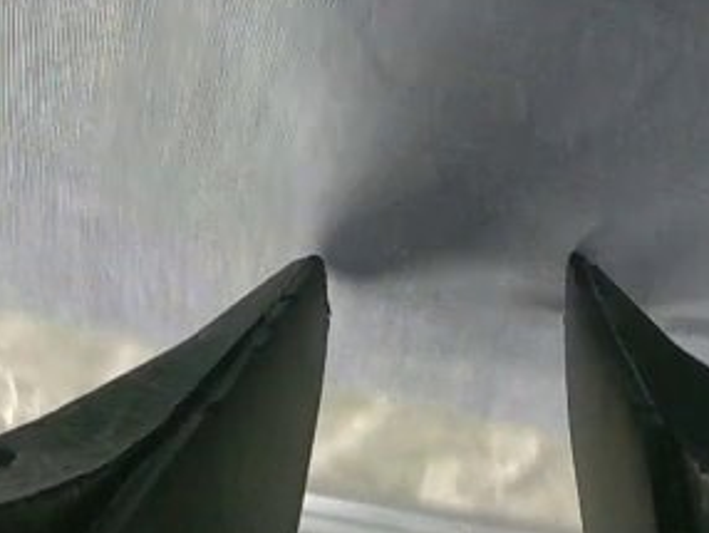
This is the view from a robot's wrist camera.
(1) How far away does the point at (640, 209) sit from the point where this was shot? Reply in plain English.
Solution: Approximately 0.13 m.
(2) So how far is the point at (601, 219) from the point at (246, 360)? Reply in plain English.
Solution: It's about 0.05 m.
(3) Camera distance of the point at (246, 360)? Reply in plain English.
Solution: Estimated at 0.10 m.
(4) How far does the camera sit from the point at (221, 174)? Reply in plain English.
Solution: The camera is 0.14 m from the point at (221, 174).
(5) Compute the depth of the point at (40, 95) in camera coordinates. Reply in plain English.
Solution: Its depth is about 0.13 m.
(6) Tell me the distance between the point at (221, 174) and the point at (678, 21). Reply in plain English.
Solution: About 0.07 m, straight-line.
